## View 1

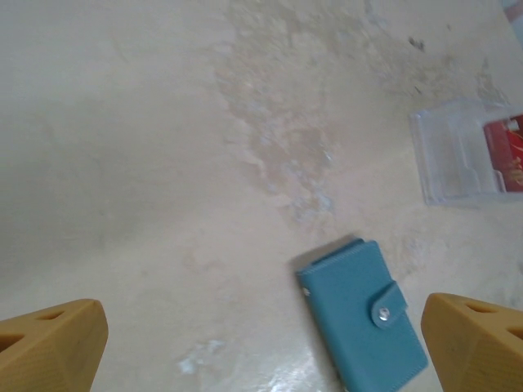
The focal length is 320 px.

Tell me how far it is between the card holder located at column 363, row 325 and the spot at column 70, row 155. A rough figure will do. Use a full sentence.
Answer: In the real scene, the card holder located at column 363, row 325 and the spot at column 70, row 155 are separated by 23 cm, point to point.
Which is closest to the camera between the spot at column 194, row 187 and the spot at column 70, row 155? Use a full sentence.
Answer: In the depth comparison of the spot at column 194, row 187 and the spot at column 70, row 155, the closer one is the spot at column 70, row 155.
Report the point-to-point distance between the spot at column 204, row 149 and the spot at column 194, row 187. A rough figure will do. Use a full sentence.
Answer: The straight-line distance between the spot at column 204, row 149 and the spot at column 194, row 187 is 3 cm.
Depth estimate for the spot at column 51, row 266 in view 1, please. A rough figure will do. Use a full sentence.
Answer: From where the picture was taken, the spot at column 51, row 266 in view 1 is about 17 cm away.
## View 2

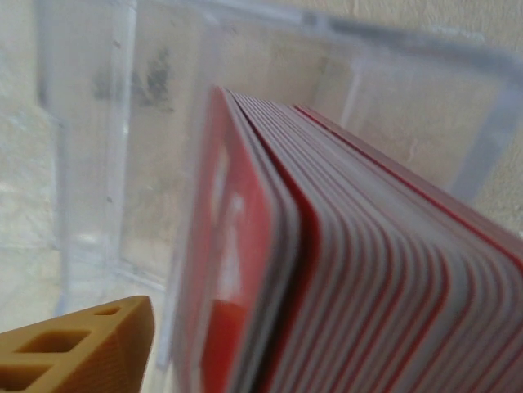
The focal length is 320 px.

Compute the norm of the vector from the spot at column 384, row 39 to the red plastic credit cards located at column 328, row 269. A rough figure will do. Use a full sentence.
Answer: The spot at column 384, row 39 and the red plastic credit cards located at column 328, row 269 sit about 6 cm from each other.
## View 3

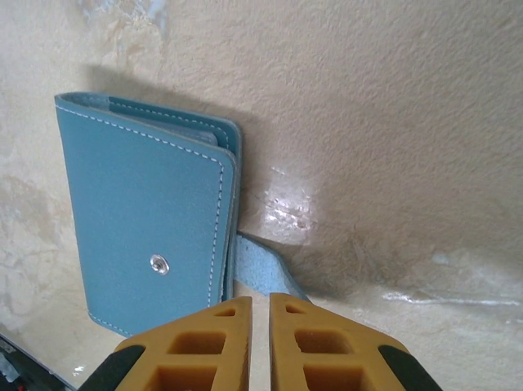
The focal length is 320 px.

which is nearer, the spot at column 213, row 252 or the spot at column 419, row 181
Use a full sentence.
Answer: Between the spot at column 213, row 252 and the spot at column 419, row 181, the lens is nearest to the spot at column 419, row 181.
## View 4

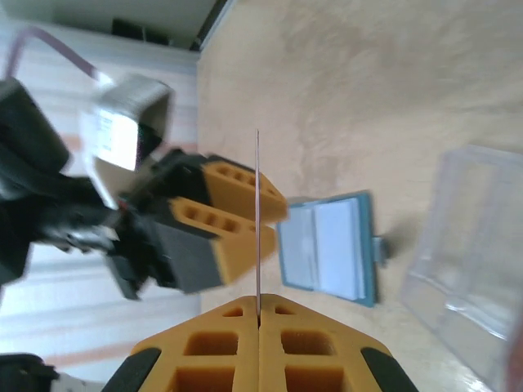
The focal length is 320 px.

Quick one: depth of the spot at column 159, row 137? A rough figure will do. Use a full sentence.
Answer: Measured from the camera, the spot at column 159, row 137 is 20 cm away.
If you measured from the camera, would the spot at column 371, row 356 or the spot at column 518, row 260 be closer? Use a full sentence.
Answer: Between the spot at column 371, row 356 and the spot at column 518, row 260, the one that comes first in depth is the spot at column 371, row 356.
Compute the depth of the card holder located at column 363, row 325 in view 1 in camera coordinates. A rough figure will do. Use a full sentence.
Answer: The estimated depth of the card holder located at column 363, row 325 in view 1 from the camera is 23 cm.
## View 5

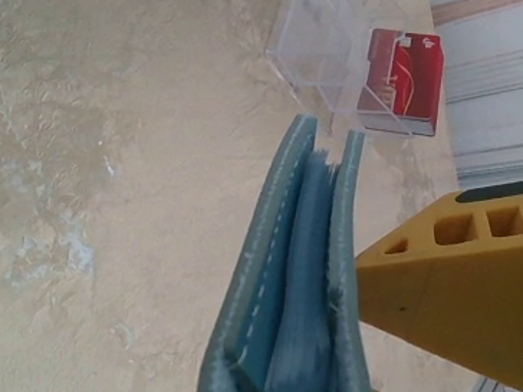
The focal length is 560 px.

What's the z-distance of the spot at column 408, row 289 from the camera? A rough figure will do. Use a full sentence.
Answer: From the lens, the spot at column 408, row 289 is about 13 cm away.
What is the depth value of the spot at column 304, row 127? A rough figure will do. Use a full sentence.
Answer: The camera sees the spot at column 304, row 127 at a depth of 9 cm.
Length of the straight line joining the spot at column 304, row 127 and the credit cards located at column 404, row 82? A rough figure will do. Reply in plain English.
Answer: Straight-line distance, the spot at column 304, row 127 to the credit cards located at column 404, row 82: 35 cm.
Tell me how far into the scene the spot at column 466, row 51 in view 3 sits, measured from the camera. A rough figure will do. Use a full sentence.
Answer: The depth of the spot at column 466, row 51 in view 3 is 7 cm.
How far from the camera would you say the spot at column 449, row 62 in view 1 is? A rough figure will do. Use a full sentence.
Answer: The spot at column 449, row 62 in view 1 appears at a camera distance of 43 cm.
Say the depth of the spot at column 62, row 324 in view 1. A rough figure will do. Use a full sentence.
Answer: Measured from the camera, the spot at column 62, row 324 in view 1 is 8 cm away.
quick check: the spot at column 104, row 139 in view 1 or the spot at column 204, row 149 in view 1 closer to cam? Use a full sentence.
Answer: From the camera's viewpoint, the closer of the spot at column 104, row 139 in view 1 and the spot at column 204, row 149 in view 1 is the spot at column 104, row 139 in view 1.
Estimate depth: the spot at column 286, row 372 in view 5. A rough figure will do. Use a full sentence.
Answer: The depth at the spot at column 286, row 372 in view 5 is 6 cm.
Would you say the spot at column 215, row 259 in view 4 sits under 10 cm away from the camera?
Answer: No
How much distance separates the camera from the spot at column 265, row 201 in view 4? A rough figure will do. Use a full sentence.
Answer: Relative to the camera, the spot at column 265, row 201 in view 4 sits at a depth of 22 cm.
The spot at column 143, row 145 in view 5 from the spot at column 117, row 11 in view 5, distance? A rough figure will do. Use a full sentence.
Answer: From the spot at column 143, row 145 in view 5 to the spot at column 117, row 11 in view 5 it is 7 cm.
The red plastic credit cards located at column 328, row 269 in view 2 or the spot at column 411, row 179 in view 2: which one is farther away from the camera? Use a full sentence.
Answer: Between the red plastic credit cards located at column 328, row 269 in view 2 and the spot at column 411, row 179 in view 2, the greater distance from the camera belongs to the spot at column 411, row 179 in view 2.
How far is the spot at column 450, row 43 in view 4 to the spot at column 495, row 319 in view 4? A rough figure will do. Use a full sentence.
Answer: The segment joining the spot at column 450, row 43 in view 4 and the spot at column 495, row 319 in view 4 has a length of 19 cm.
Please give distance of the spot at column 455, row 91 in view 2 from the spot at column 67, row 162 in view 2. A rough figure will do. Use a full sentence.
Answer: As the crow flies, the spot at column 455, row 91 in view 2 to the spot at column 67, row 162 in view 2 is 14 cm.
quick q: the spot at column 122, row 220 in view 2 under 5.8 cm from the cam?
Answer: No
